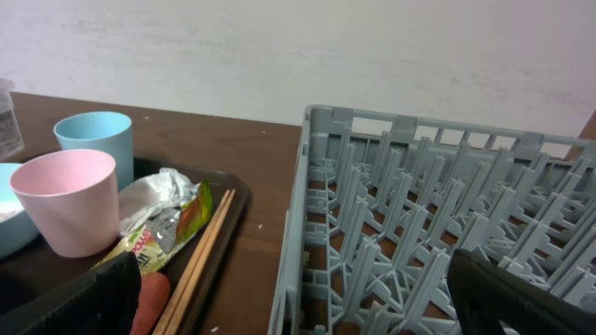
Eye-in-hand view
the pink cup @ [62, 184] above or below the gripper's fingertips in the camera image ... above
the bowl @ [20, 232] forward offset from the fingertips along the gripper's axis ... 0.153 metres
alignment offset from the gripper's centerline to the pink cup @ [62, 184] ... left 0.226 metres, down 0.065 metres
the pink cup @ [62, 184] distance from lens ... 0.290 metres
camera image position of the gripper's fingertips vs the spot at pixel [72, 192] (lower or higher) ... lower
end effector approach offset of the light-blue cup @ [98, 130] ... 0.271 metres
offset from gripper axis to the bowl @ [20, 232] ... left 0.255 metres, down 0.099 metres
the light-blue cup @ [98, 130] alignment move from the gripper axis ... left 0.238 metres, down 0.039 metres
